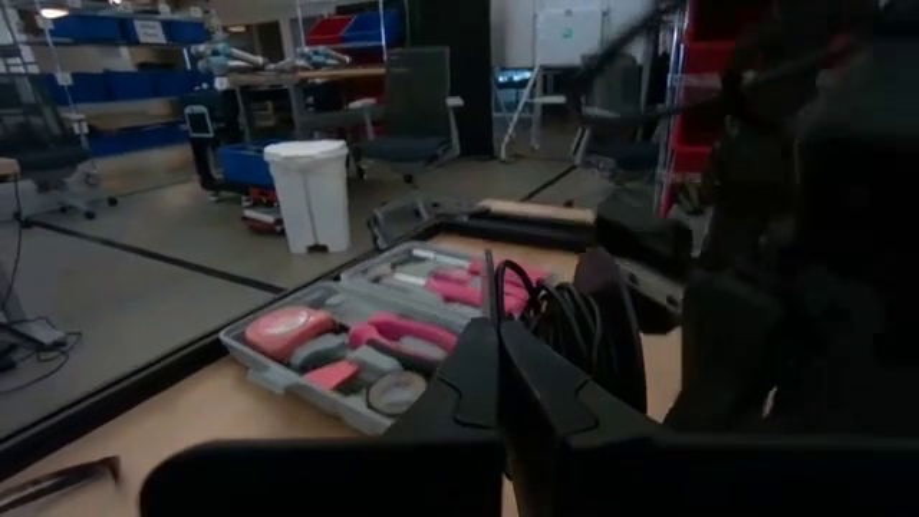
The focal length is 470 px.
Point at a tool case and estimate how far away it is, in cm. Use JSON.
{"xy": [352, 303], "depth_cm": 42.6}
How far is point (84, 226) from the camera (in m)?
3.325
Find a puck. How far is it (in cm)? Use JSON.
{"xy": [397, 389], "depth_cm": 31.3}
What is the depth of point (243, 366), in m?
0.372
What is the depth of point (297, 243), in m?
2.674
